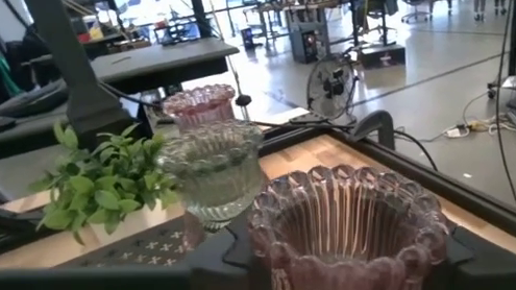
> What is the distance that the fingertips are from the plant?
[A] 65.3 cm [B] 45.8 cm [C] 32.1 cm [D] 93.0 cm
C
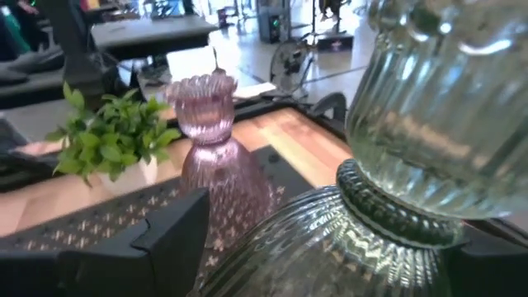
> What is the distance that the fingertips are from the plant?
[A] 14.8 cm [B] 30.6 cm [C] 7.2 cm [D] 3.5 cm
B
